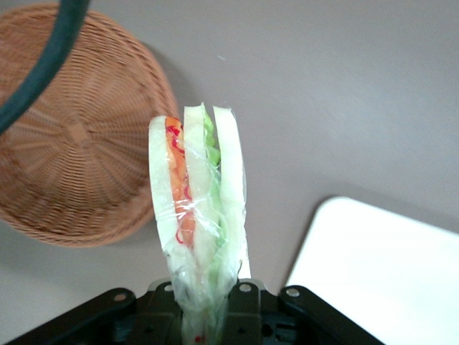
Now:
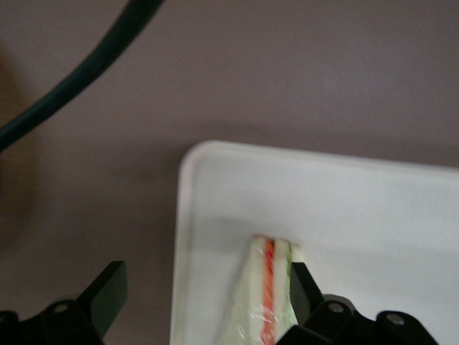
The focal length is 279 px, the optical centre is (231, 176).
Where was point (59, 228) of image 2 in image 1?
hidden
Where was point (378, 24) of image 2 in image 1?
out of view
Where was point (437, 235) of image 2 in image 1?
out of view
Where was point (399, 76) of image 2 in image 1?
out of view
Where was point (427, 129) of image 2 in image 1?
out of view
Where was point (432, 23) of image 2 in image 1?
out of view
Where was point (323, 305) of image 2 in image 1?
on the gripper
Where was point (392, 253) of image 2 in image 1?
[432, 284]
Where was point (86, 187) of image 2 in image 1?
hidden
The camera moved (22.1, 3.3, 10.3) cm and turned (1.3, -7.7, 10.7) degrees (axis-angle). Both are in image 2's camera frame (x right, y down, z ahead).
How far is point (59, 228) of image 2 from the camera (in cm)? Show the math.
Match in image 1: hidden, so can't triangulate
Depth by eye ~ 30.6 cm
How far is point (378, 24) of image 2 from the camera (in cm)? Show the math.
Match in image 1: out of view, so can't triangulate
Depth by eye ~ 22.3 cm
